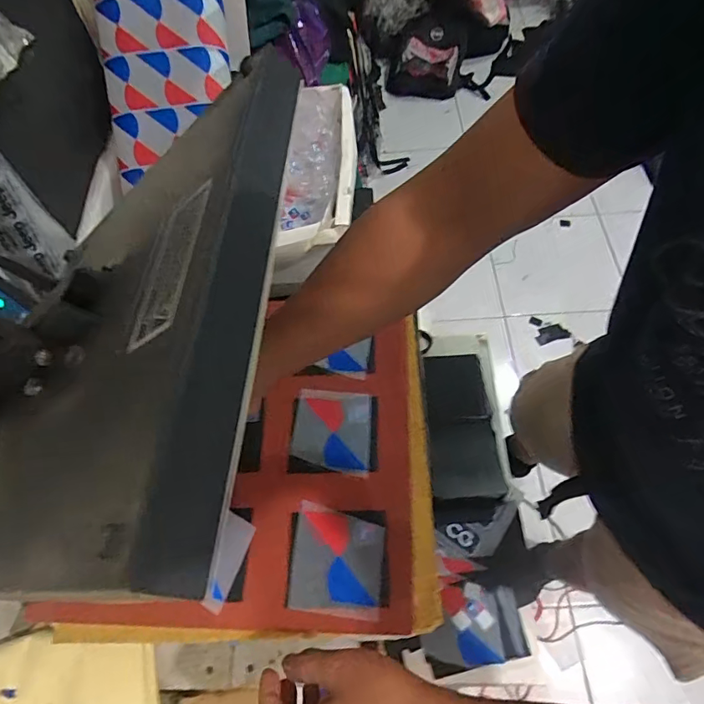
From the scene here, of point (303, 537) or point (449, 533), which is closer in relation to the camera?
point (303, 537)

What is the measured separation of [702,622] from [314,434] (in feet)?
1.405

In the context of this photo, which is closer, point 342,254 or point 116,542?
point 116,542

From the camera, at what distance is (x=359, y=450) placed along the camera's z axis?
1.738 feet

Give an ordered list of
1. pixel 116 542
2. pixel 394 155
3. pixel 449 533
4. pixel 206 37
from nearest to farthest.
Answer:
pixel 116 542, pixel 449 533, pixel 206 37, pixel 394 155

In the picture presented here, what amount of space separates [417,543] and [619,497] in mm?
209

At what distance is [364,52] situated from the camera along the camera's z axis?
5.224 feet

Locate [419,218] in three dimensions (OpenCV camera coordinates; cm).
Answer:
(5.1, -10.2, 36.5)

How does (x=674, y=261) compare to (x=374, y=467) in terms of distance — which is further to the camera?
(x=374, y=467)

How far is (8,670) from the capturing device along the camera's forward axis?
0.531 metres

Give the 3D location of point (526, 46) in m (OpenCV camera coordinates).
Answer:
(0.782, -1.370, 2.143)

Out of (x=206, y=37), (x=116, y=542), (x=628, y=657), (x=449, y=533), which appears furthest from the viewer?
(x=628, y=657)

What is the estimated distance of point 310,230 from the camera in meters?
0.671

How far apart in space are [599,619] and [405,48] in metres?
2.146

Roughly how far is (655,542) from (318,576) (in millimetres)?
328

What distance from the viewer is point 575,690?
3.239 feet

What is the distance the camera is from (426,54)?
6.584ft

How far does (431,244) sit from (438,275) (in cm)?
2.9

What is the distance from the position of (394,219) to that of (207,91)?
1.762 feet

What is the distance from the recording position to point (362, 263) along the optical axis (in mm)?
378

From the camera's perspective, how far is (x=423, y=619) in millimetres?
453

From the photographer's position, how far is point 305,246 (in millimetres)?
672

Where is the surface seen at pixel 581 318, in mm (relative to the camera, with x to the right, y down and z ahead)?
(691, -99, 1439)
